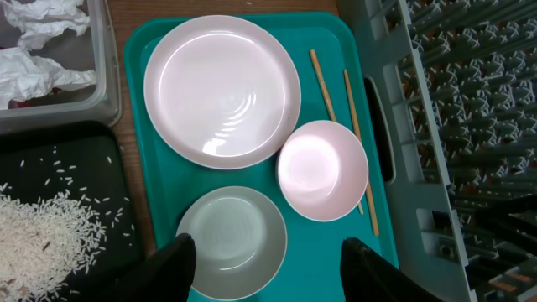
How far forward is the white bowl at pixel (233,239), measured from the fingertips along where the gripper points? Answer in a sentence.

To be level with the white bowl at pixel (233,239), the gripper must still advance 17.8 cm.

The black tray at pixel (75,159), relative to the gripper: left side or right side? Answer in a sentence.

The black tray at pixel (75,159) is positioned to the gripper's left.

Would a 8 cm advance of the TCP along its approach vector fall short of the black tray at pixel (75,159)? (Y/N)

Y

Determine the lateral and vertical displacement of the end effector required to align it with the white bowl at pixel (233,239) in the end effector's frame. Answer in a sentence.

Aligning the claw with the white bowl at pixel (233,239) in the gripper's own frame takes 4.2 cm to the left and 16.7 cm down.

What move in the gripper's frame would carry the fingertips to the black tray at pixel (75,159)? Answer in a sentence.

In gripper coordinates, the offset from the fingertips to the black tray at pixel (75,159) is 21.1 cm to the left, 6.5 cm down and 19.0 cm forward.

